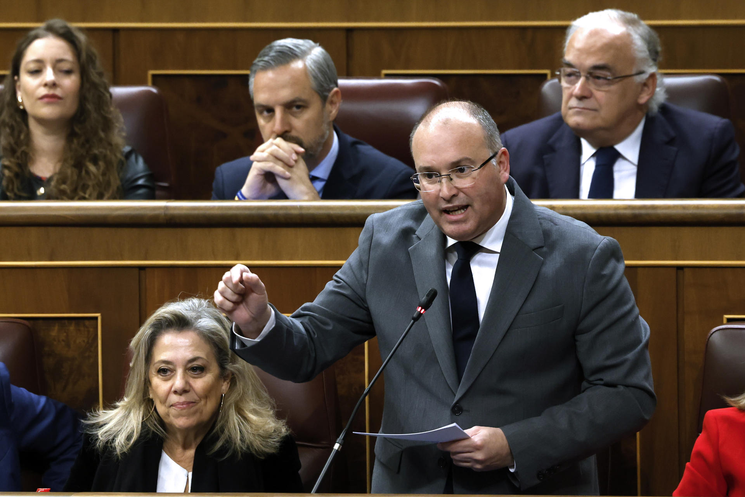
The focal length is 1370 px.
How long is the eyeglasses with thin frames at [452, 174]? Answer: About 0.16 m, I think.
Okay, and how long is the microphone stand? Answer: Best guess, 0.39 m.
In this picture, how far from the camera is the eyeglasses with thin frames at [452, 174]? Answer: 2.36 m.
